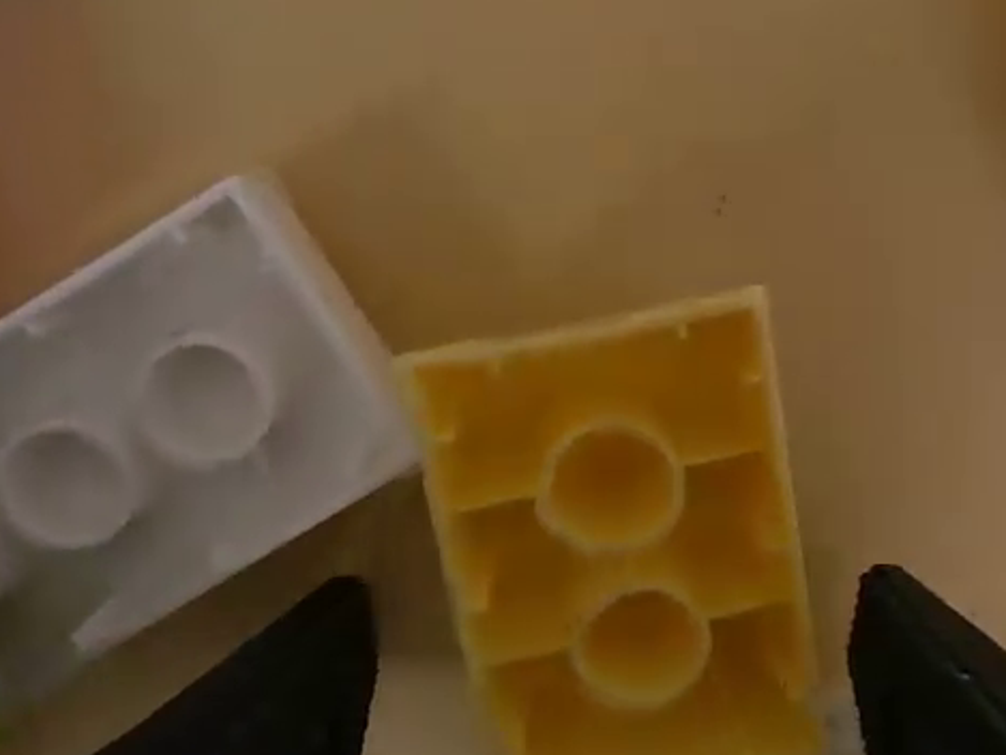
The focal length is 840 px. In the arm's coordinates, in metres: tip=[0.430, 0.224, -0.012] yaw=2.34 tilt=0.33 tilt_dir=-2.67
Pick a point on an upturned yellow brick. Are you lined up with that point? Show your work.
Upturned yellow brick: pixel (620, 543)
Spot straight below the gripper: (616, 618)
Error right in the picture ≈ -0.001 m
Error up in the picture ≈ 0.015 m
Picture right, in the arm's axes = (cos(yaw), sin(yaw)) = (cos(2.34), sin(2.34)) = (-0.696, 0.718)
Picture up, in the arm's axes = (-sin(yaw), cos(yaw)) = (-0.718, -0.696)
Move = error right · picture right + error up · picture up = -0.001 · (-0.696, 0.718) + 0.015 · (-0.718, -0.696) = (-0.010, -0.011) m
New position = tip + move = (0.430, 0.224) + (-0.010, -0.011) = (0.420, 0.213) m
Length of the move = √((-0.010)² + (-0.011)²) = 0.015 m
Lined up (within 0.02 m)? 0.015 < 0.02, so yes
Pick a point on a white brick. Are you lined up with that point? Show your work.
White brick: pixel (168, 415)
Spot straight below the gripper: (616, 618)
Error right in the picture ≈ -0.044 m
Error up in the picture ≈ 0.028 m
Picture right, in the arm's axes = (cos(yaw), sin(yaw)) = (cos(2.34), sin(2.34)) = (-0.696, 0.718)
Picture up, in the arm's axes = (-sin(yaw), cos(yaw)) = (-0.718, -0.696)
Move = error right · picture right + error up · picture up = -0.044 · (-0.696, 0.718) + 0.028 · (-0.718, -0.696) = (0.011, -0.051) m
New position = tip + move = (0.430, 0.224) + (0.011, -0.051) = (0.441, 0.173) m
Length of the move = √(0.011² + (-0.051)²) = 0.052 m
Lined up (within 0.02 m)? 0.052 ≥ 0.02, so no
